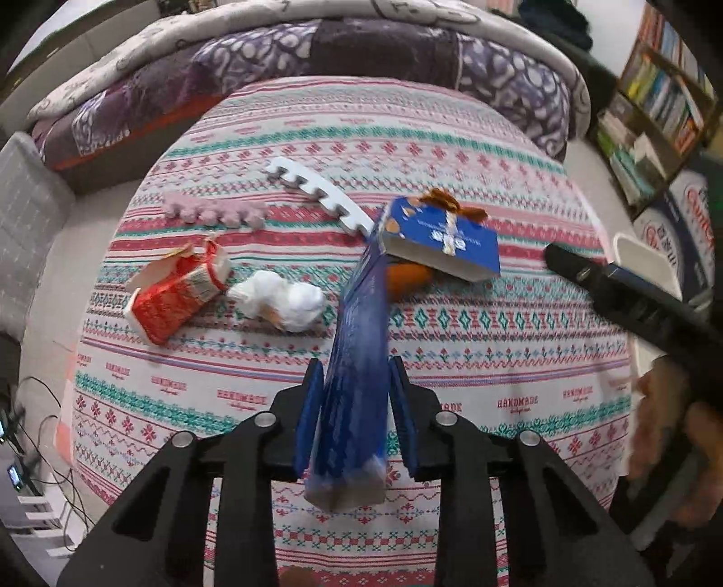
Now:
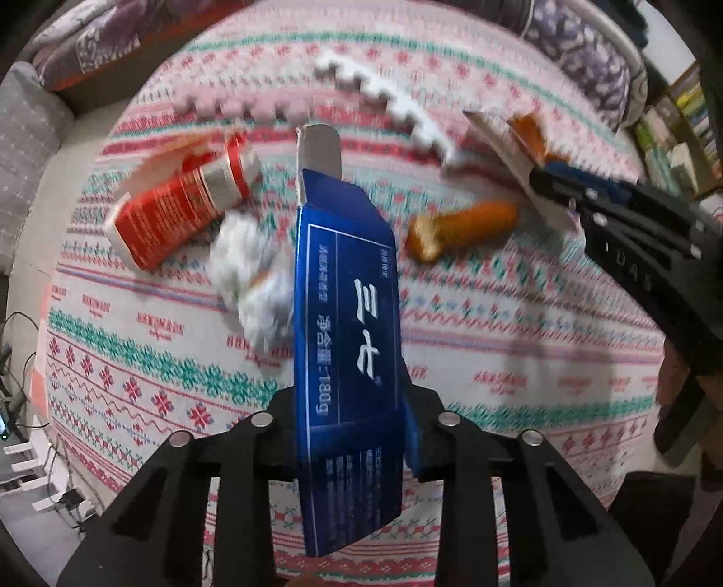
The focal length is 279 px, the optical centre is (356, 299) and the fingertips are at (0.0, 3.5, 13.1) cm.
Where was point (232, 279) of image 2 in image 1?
[220, 349]
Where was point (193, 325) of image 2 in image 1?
[193, 384]
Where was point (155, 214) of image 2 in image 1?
[160, 304]
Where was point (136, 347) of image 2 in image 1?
[151, 401]
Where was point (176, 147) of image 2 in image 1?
[170, 254]
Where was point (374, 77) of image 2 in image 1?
[311, 177]
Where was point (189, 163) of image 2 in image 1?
[180, 264]
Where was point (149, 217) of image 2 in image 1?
[156, 306]
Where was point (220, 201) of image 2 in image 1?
[204, 295]
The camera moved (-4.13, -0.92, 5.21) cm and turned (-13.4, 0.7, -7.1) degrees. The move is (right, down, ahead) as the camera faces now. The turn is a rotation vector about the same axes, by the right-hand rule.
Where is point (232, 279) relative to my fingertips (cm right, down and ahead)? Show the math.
Match in image 1: (220, 349)
Lens distortion: too large to triangulate
Depth ≈ 11.3 cm
Right of the camera ≈ -5.4 cm
Down from the camera ≈ -0.9 cm
From the fingertips = (right, down, depth) − fingertips = (-5.4, -0.9, 11.3) − (0.0, 3.5, 13.1) = (-5.4, -4.4, -1.8) cm
Between the fingers? no
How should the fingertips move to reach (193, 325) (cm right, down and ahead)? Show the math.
Match in image 1: (193, 384)
Lens distortion: too large to triangulate
Depth ≈ 14.2 cm
Right of the camera ≈ -9.5 cm
Down from the camera ≈ 1.6 cm
From the fingertips = (right, down, depth) − fingertips = (-9.5, 1.6, 14.2) − (0.0, 3.5, 13.1) = (-9.5, -1.9, 1.1) cm
Between the fingers? no
